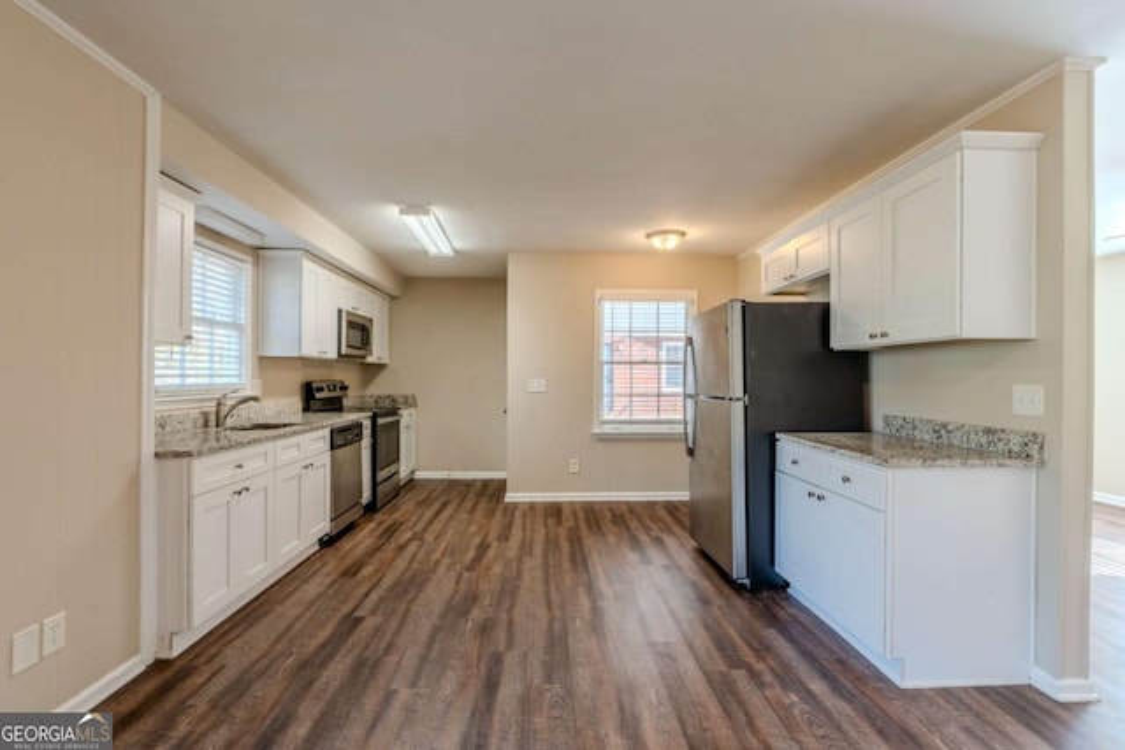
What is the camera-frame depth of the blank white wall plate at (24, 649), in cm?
168.4
